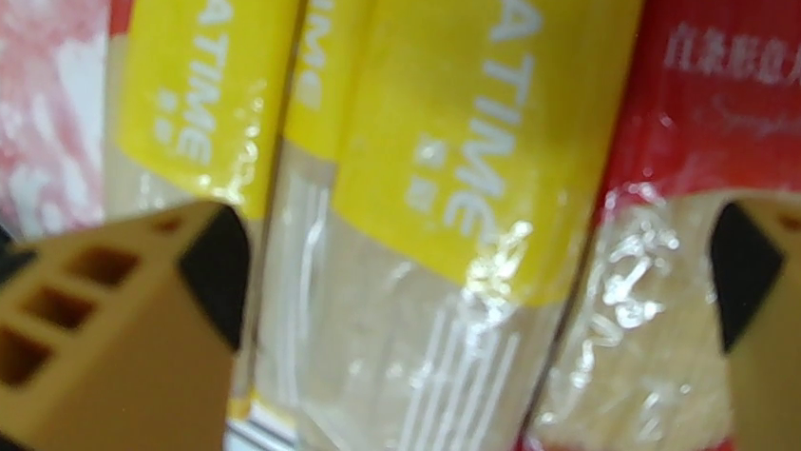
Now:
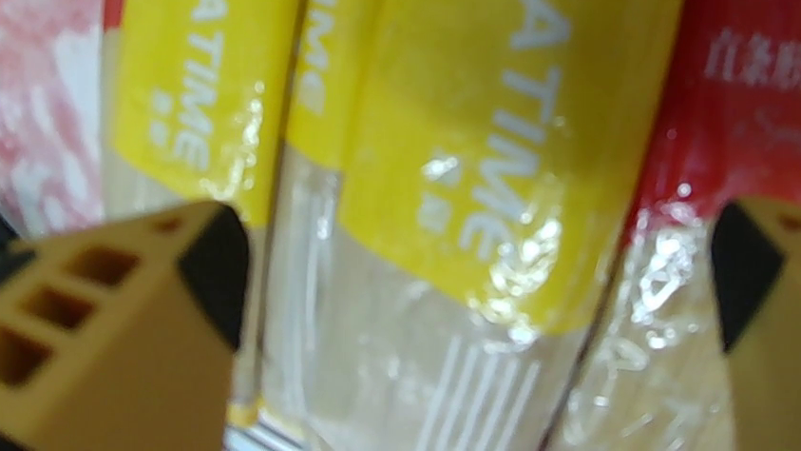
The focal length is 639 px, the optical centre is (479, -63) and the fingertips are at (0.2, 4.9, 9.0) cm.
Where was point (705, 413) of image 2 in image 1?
[677, 392]
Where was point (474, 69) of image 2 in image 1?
[458, 61]
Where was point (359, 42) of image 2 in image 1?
[354, 41]
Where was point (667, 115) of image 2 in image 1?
[631, 102]
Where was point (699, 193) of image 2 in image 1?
[662, 174]
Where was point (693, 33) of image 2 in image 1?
[653, 27]
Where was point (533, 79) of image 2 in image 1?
[510, 67]
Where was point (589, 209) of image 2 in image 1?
[561, 187]
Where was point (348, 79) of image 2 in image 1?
[343, 75]
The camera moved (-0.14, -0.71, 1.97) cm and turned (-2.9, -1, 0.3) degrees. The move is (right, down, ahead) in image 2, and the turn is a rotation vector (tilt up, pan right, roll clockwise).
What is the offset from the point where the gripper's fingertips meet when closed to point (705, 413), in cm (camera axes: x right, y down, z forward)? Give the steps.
Match in image 1: (677, 392)
Lens distortion: too large to triangulate
Estimated depth ≈ 13.2 cm
Right of the camera ≈ 6.5 cm
Down from the camera ≈ 13.8 cm
Offset = (right, down, depth) - fingertips = (6.5, 13.8, 13.2) - (0.2, 4.9, 9.0) = (6.3, 8.9, 4.2) cm
Between the fingers? no
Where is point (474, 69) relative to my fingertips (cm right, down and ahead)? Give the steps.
Match in image 1: (458, 61)
Lens distortion: small
With the camera's turn undone = (458, 61) rotated by (2.9, 1, -0.3) degrees = (470, 28)
Disparity in y = 28 - 69 = -41 px
Pixels from centre = 28 - (-63) = 91 px
Depth = (focal length × move down - pixels from centre × move ahead) / disparity = (639 × (-0.71) - 91 × 1.97) / (-41) = (-453.69 - 179.27) / (-41) = -632.96 / (-41) = 15.4 cm
Right of the camera = (x - centre x) × depth / focal length = (474 - 479) × 15.4 / 639 = -0.1 cm
Down from the camera = (y - centre y) × depth / focal length = (69 - (-63)) × 15.4 / 639 = 3.2 cm
Offset = (right, down, depth) - fingertips = (-0.1, 3.2, 15.4) - (0.2, 4.9, 9.0) = (-0.3, -1.7, 6.4) cm
Between the fingers? no
